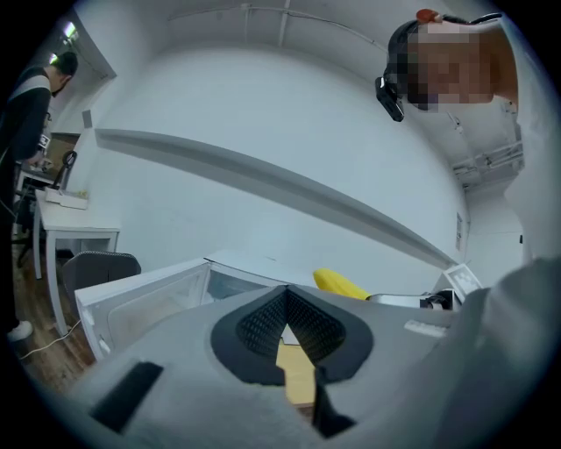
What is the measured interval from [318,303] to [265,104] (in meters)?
1.067

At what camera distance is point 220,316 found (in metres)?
0.061

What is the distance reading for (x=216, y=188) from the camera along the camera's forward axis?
2.610 ft

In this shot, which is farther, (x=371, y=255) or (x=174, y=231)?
(x=371, y=255)

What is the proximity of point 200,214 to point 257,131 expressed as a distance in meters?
0.624

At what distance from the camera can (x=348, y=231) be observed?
0.911 m

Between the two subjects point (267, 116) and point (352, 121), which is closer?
point (267, 116)

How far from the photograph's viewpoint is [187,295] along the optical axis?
0.310 m

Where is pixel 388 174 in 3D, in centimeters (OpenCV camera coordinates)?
(81.2, -36.7, 81.5)

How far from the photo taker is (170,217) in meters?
0.729

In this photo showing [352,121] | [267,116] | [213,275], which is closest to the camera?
[213,275]

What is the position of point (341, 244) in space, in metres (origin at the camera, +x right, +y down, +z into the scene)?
(0.426, 0.153, 0.896)

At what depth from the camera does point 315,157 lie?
727mm

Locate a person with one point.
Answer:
(31, 96)

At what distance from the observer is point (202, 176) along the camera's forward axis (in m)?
0.786

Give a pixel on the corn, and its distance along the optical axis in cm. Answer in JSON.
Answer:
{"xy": [339, 282], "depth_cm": 18.6}

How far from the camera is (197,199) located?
2.526 ft

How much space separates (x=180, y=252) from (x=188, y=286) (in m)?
0.568

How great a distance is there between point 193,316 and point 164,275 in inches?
9.99
